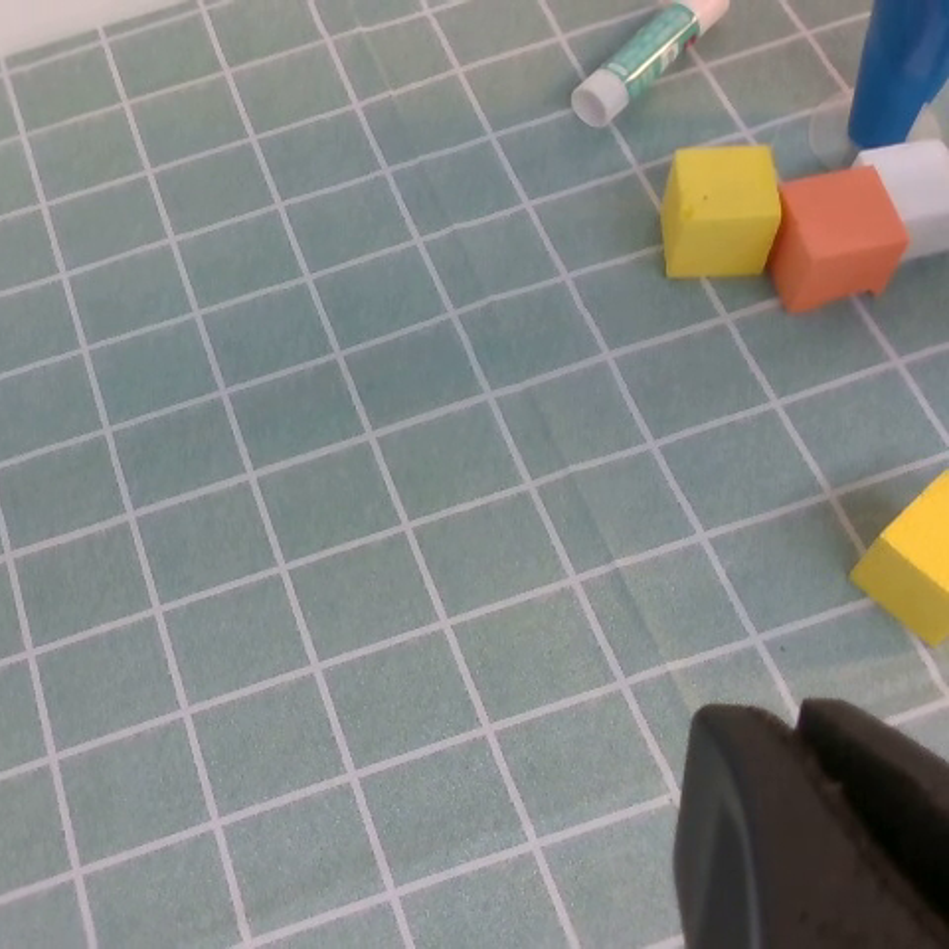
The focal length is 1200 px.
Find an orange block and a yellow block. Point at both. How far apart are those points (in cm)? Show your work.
Orange block: at (841, 242), depth ≈ 43.6 cm
Yellow block: at (722, 206), depth ≈ 45.0 cm
Difference across the image ≈ 4.1 cm
Depth difference = 45.0 - 43.6 = 1.4 cm
Total distance = √(difference across the image² + depth difference²) = √(4.1² + 1.4²) = 4.3 cm
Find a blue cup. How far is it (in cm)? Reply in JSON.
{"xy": [902, 74], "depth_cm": 44.7}
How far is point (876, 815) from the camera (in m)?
0.094
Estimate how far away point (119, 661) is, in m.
0.443
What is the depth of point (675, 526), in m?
0.439
